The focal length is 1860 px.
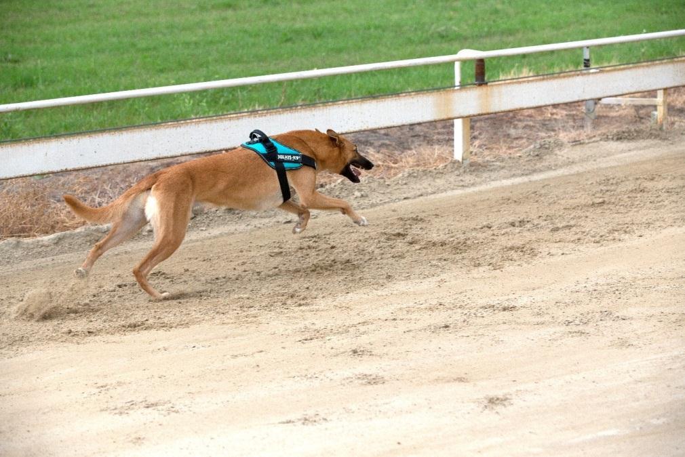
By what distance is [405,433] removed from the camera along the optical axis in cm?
758

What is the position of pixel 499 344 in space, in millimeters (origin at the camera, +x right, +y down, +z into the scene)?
(794, 588, 9406)

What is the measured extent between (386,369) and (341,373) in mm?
227

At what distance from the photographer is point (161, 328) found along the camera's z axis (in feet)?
35.6

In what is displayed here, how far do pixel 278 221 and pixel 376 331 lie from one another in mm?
5520

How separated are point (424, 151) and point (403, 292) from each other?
716 centimetres

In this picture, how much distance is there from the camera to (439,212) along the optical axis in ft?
50.3

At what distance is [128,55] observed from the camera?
3011 centimetres

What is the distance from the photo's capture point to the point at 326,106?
1577cm

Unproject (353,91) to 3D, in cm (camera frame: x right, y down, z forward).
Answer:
(13, -168, 2289)

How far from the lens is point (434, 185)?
55.2 feet

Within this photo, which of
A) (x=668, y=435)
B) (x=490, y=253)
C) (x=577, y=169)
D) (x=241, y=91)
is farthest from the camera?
(x=241, y=91)

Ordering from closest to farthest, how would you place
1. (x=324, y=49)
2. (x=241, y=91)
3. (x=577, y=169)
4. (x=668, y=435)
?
1. (x=668, y=435)
2. (x=577, y=169)
3. (x=241, y=91)
4. (x=324, y=49)

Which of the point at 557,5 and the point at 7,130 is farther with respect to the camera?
the point at 557,5

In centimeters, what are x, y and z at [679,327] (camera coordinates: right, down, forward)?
(172, 51, 951)

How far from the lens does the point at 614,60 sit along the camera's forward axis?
2655 centimetres

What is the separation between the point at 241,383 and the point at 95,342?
6.23ft

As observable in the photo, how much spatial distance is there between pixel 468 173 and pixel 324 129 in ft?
6.77

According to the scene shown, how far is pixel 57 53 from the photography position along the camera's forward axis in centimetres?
2969

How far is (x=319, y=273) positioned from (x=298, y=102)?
9362mm

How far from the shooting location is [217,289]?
12.5 m

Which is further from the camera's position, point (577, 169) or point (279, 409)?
point (577, 169)
